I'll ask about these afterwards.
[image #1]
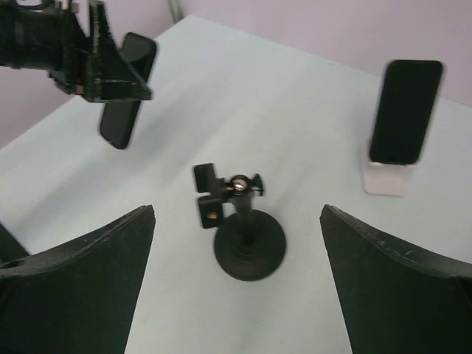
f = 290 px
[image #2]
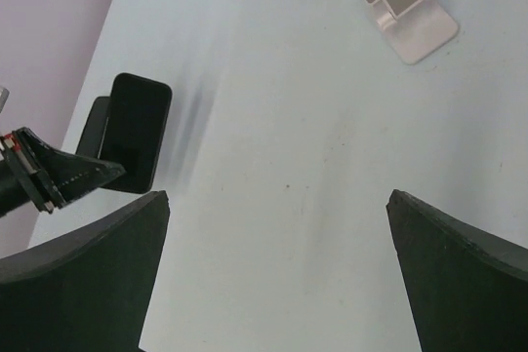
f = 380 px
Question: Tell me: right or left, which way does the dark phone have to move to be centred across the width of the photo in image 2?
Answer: right

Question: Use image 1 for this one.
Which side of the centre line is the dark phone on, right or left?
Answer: right

